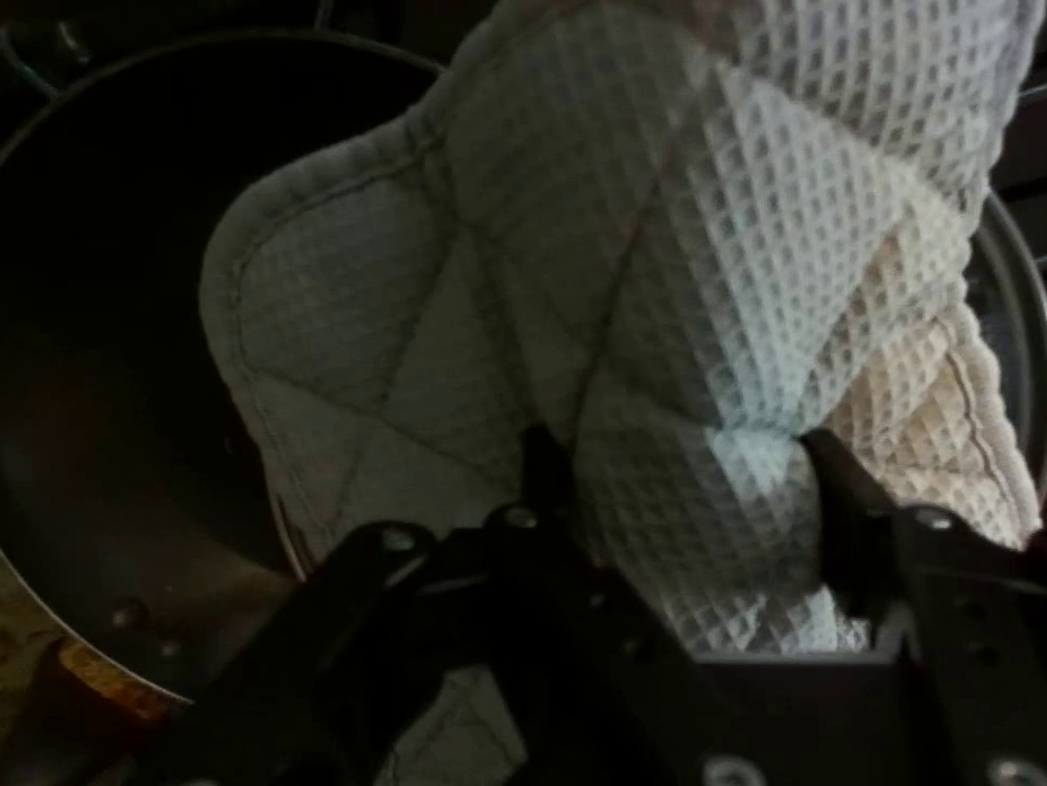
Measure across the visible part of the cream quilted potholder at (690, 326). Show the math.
Real span ≈ 15.7 cm
Edge pixels: (205, 326), (977, 326)
Span in pixels = 977 - 205 = 772 px
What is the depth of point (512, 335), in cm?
15.0
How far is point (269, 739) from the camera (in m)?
0.08
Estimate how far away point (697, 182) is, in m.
0.12
